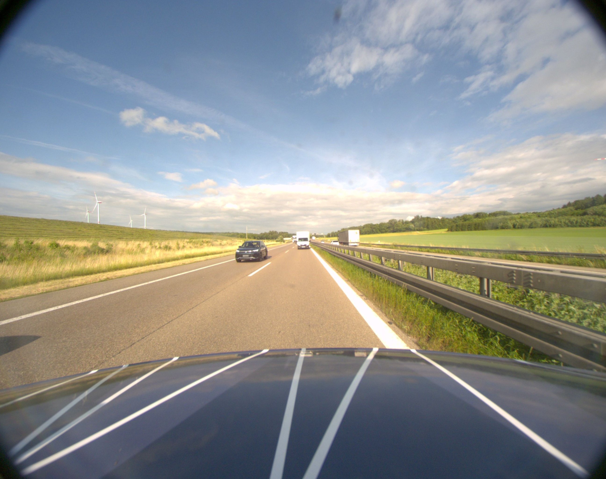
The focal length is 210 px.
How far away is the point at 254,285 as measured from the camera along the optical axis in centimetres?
805

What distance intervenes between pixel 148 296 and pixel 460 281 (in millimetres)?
8305

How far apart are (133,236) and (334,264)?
2323 inches

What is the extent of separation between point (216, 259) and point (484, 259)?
23.8 m

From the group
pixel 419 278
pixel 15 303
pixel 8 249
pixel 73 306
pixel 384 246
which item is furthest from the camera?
pixel 384 246

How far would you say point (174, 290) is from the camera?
773 centimetres

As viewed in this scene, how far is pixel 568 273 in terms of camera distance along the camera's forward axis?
33.1ft

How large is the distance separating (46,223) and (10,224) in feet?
37.2

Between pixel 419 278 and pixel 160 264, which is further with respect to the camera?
pixel 160 264

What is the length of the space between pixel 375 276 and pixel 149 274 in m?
12.9

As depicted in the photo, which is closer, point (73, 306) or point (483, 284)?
point (483, 284)

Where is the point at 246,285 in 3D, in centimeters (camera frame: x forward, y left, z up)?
(804, 218, -166)

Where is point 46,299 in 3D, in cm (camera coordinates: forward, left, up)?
(722, 874, -194)

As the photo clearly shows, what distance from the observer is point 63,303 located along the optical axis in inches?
259

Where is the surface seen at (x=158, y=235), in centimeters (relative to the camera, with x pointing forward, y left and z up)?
(6395, 4389, 194)

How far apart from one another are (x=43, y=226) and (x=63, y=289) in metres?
52.9

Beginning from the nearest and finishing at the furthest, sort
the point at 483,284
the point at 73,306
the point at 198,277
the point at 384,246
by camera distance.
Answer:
the point at 483,284, the point at 73,306, the point at 198,277, the point at 384,246

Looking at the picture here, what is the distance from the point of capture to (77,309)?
18.9 ft

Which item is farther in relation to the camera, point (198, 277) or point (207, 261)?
point (207, 261)

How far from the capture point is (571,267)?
1235cm

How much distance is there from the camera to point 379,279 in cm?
602

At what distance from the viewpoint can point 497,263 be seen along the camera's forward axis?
14563 mm

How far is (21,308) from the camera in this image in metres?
6.22
